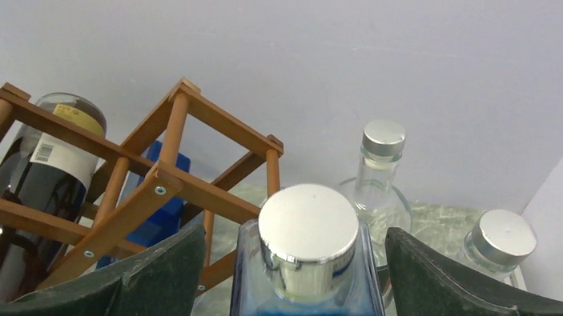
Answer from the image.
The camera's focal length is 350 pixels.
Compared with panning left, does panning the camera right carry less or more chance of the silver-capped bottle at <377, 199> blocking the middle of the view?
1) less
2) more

2) more

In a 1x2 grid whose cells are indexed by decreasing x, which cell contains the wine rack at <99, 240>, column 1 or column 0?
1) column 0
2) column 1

2) column 1

